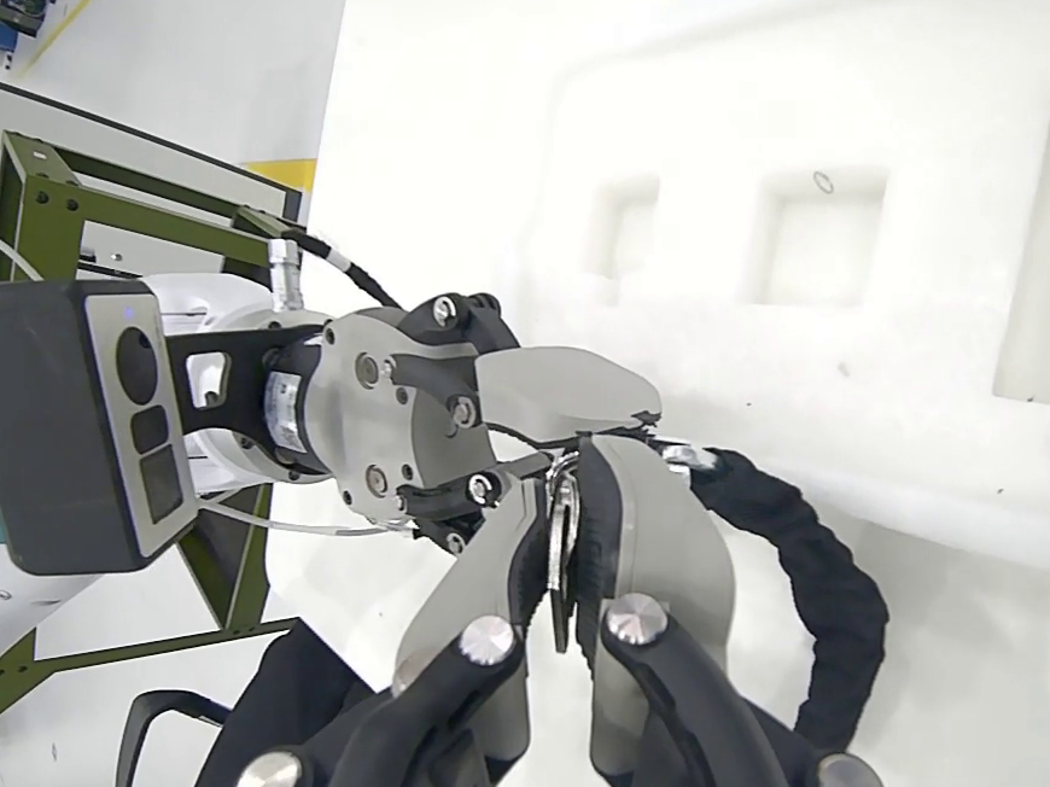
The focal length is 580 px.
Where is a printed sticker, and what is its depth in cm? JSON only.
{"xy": [281, 397], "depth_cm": 21.0}
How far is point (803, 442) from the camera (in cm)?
22.4
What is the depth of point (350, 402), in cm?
19.7
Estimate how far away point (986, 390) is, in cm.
18.7
